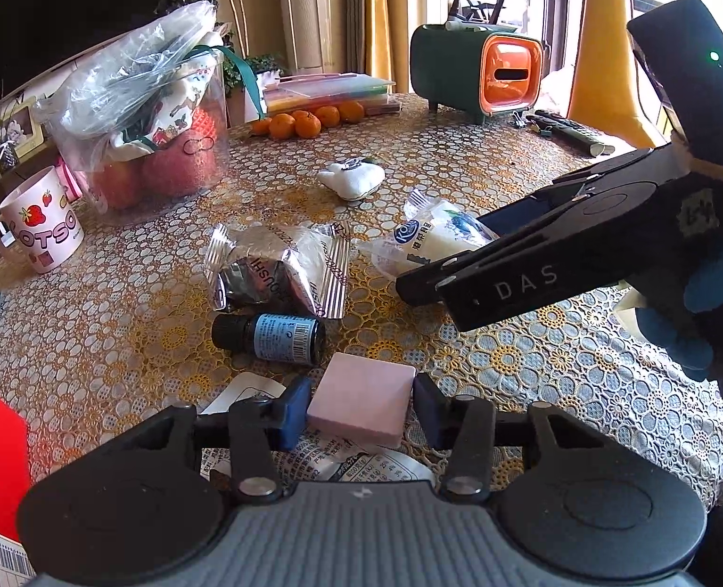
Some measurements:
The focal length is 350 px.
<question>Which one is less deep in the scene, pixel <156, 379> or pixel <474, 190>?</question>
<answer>pixel <156, 379></answer>
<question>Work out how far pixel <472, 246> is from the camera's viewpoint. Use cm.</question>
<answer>18.1cm</answer>
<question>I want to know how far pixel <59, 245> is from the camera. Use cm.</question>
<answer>26.5cm</answer>
